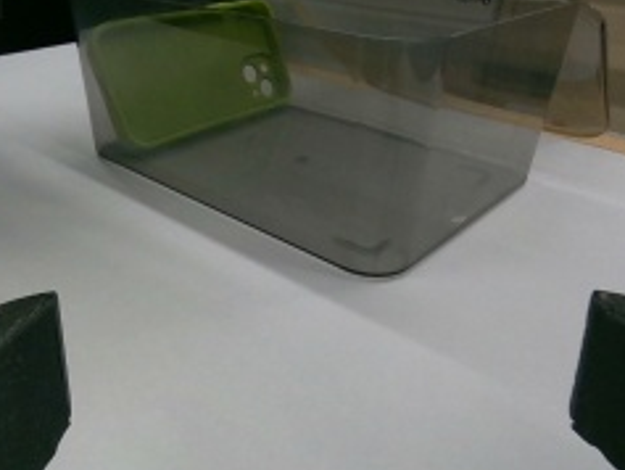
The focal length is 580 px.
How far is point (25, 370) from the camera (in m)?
0.08
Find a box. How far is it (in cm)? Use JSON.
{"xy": [323, 93], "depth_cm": 21.7}
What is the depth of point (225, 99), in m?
0.26
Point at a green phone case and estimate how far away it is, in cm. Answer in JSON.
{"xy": [188, 64], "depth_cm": 26.5}
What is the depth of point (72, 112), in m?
0.44
